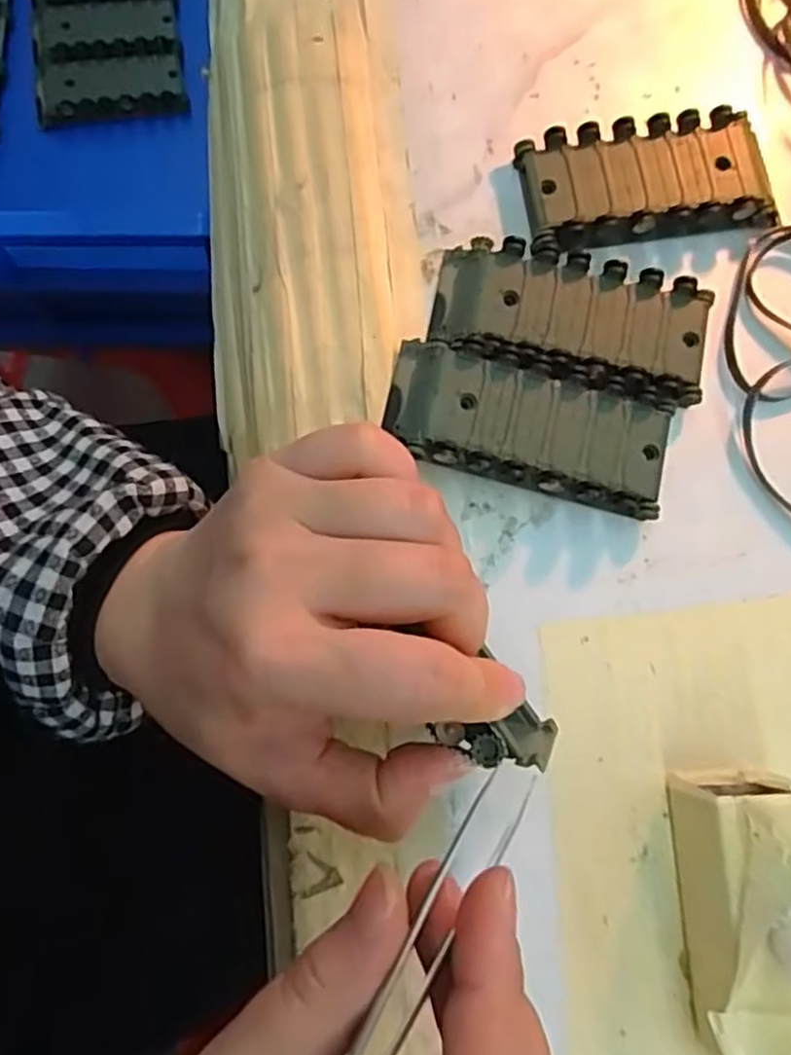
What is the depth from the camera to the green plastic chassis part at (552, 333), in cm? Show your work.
Edge pixels: (436, 289), (704, 348)
Physical size parallel to the image plane ≈ 9.8 cm
Size in pixels = √((704 − 436)² + (348 − 289)²) = 274 px
Focal length ≈ 730 px
Depth = focal length × physical size ÷ size in pixels = 730 × 9.8 ÷ 274 = 26.1 cm
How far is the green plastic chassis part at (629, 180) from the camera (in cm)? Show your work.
Edge pixels: (523, 196), (766, 167)
Physical size parallel to the image plane ≈ 9.2 cm
Size in pixels = √((766 − 523)² + (196 − 167)²) = 245 px
Depth = focal length × physical size ÷ size in pixels = 730 × 9.2 ÷ 245 = 27.4 cm
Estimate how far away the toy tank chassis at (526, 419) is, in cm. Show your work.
Edge pixels: (389, 390), (663, 466)
Physical size parallel to the image plane ≈ 9.8 cm
Size in pixels = √((663 − 389)² + (466 − 390)²) = 284 px
Depth = focal length × physical size ÷ size in pixels = 730 × 9.8 ÷ 284 = 25.2 cm
